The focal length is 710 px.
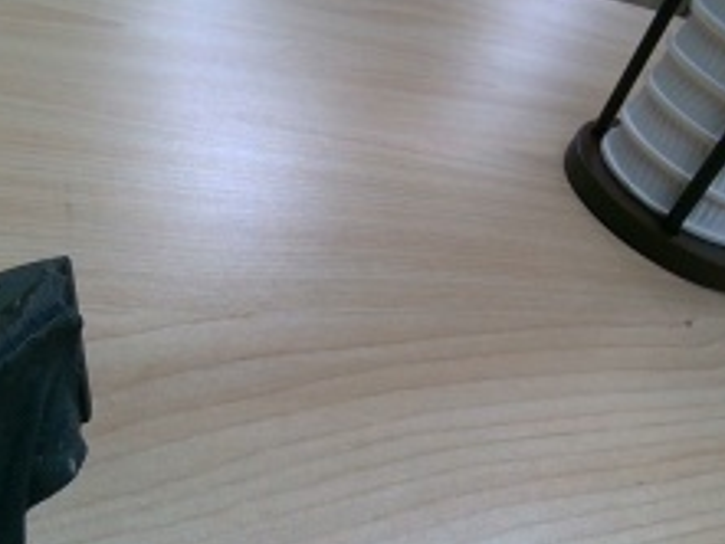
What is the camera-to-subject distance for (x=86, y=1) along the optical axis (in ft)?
0.899

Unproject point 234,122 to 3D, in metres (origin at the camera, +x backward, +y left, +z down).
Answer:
(-0.247, 0.044, -0.052)

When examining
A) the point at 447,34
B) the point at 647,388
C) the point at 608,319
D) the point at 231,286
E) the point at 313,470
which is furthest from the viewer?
the point at 447,34

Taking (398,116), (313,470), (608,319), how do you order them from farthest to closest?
1. (398,116)
2. (608,319)
3. (313,470)

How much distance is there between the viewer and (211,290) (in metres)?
0.185

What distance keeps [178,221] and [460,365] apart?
88 millimetres

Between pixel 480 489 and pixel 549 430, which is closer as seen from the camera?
pixel 480 489

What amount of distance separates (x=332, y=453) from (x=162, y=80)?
15.5 centimetres

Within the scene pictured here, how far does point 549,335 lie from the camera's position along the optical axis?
0.218 metres

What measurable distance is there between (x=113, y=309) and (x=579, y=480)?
12.2 centimetres

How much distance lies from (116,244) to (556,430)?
12.6cm

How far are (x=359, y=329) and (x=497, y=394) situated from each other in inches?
1.62

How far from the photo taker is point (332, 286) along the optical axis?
0.661ft

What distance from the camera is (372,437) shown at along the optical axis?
0.167 m

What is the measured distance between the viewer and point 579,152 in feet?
0.983

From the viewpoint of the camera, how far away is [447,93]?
32.3 cm

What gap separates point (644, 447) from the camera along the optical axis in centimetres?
19.5

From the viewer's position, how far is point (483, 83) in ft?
1.134

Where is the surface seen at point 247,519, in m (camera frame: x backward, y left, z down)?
(-0.142, 0.023, 0.049)

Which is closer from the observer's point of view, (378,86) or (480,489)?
(480,489)

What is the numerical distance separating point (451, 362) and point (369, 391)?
0.029m

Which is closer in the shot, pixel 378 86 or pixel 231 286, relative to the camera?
pixel 231 286

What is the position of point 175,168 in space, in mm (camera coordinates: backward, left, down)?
(-216, 57, -31)
